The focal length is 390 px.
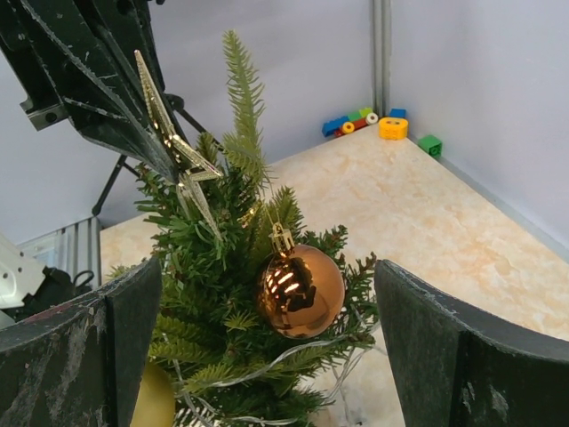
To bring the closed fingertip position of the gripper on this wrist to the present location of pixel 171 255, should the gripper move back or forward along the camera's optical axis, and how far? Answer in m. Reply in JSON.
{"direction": "forward", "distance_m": 0.059}

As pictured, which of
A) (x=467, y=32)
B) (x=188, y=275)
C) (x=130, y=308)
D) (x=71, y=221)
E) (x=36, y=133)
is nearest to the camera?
(x=130, y=308)

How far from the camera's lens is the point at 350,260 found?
65.2cm

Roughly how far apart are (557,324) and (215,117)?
2.272 feet

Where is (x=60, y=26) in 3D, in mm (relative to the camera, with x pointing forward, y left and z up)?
(164, 97, 81)

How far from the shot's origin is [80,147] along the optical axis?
758mm

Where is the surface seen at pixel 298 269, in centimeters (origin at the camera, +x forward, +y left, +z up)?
(18.5, -0.6, -2.7)

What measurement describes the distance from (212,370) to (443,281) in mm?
496

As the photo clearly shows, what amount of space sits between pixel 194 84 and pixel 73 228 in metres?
0.418

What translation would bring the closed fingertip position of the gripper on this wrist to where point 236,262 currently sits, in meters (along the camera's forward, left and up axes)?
(0.051, 0.019, -0.004)

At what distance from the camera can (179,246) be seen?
0.683ft

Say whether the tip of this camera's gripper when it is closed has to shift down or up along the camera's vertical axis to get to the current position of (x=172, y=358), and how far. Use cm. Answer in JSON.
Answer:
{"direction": "down", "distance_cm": 5.0}

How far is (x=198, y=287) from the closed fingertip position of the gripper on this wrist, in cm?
6.6

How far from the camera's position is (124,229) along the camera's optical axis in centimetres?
81.2

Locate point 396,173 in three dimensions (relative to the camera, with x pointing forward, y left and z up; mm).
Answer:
(789, -227, 82)

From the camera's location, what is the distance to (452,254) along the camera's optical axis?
62.3 centimetres

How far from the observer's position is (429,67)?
0.757 m

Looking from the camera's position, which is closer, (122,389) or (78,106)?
(122,389)

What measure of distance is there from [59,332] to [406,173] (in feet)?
2.519

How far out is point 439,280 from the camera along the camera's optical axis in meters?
0.593

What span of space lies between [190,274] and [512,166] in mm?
645

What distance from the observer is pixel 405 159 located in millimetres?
814

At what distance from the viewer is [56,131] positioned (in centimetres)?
72.1

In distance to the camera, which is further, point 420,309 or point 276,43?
point 276,43

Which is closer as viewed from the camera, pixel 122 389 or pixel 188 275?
pixel 122 389

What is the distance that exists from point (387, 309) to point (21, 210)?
0.874 meters

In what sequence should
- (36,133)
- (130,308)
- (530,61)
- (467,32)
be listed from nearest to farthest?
(130,308) → (530,61) → (467,32) → (36,133)
